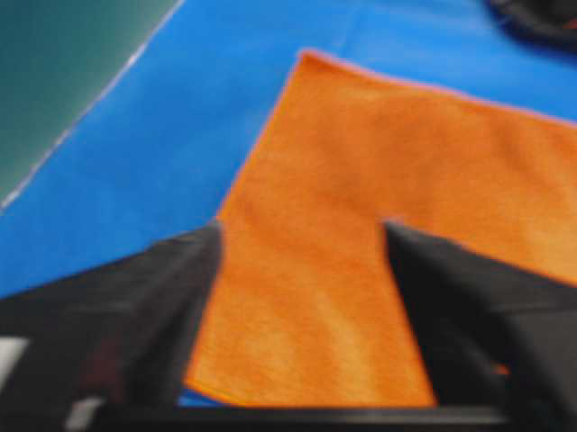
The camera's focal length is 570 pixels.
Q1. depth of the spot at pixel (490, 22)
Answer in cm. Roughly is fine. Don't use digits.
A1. fifty-four centimetres

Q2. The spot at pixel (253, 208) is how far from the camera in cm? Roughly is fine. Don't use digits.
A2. thirty-nine centimetres

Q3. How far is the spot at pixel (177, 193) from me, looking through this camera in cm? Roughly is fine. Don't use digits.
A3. forty centimetres

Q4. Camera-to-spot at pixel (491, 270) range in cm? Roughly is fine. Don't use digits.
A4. ten centimetres

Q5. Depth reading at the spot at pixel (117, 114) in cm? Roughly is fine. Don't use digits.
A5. forty-five centimetres

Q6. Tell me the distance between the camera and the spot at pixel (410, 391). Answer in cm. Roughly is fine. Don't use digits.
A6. thirty-one centimetres

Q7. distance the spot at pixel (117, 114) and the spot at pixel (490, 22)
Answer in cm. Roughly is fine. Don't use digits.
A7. thirty-six centimetres

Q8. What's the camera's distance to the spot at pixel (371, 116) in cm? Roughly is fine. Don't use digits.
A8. forty-five centimetres

